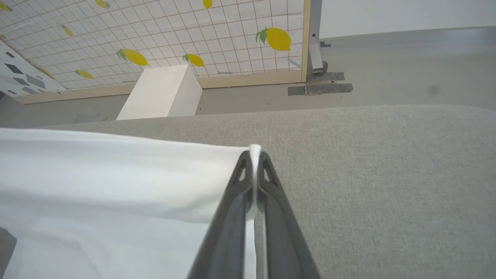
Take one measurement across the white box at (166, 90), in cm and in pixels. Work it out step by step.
True span ≈ 29.3 cm
Edges: (130, 93), (201, 89)
Apparent span = √((201 - 130)² + (93 - 89)²) = 71 px
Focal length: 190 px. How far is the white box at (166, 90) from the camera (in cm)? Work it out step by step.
Depth = focal length · true span / apparent span = 190 · 29.3 / 71 = 78.4 cm
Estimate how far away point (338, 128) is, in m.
0.269
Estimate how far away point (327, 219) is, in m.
0.203
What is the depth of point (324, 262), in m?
0.182
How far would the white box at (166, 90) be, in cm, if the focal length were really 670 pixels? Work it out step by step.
Depth = focal length · true span / apparent span = 670 · 29.3 / 71 = 276.5 cm
